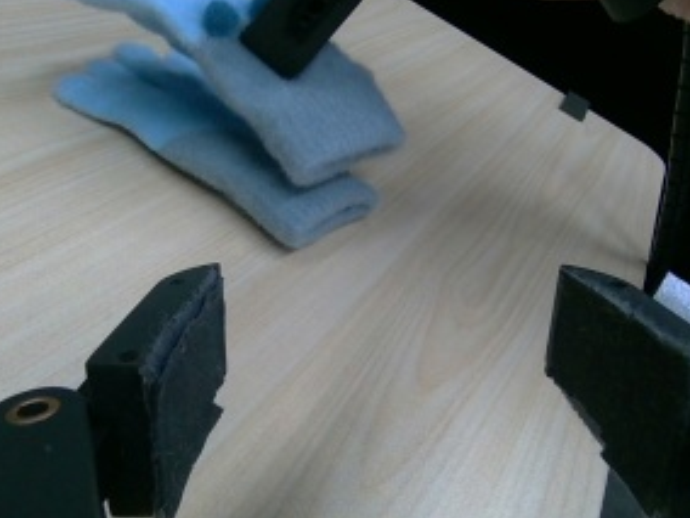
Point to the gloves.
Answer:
[236, 127]

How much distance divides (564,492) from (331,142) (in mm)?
140

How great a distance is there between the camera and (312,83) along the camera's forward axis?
192mm

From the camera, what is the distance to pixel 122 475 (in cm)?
6.9

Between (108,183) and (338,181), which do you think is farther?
(338,181)

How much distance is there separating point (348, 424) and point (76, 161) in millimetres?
136

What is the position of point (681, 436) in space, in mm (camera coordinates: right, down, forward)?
(44, 23, 68)

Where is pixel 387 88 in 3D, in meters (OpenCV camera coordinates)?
(0.026, -0.106, 0.330)

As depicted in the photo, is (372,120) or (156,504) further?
(372,120)

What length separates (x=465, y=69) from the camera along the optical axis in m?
0.399

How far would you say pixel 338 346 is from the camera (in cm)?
17.7

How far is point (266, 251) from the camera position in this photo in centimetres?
19.6

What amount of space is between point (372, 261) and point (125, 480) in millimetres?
153

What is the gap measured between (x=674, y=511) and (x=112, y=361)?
3.03 inches

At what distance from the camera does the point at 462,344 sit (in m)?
0.199

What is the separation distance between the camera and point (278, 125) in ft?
0.590

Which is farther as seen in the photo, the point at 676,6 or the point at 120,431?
the point at 676,6

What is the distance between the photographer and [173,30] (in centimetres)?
17.5
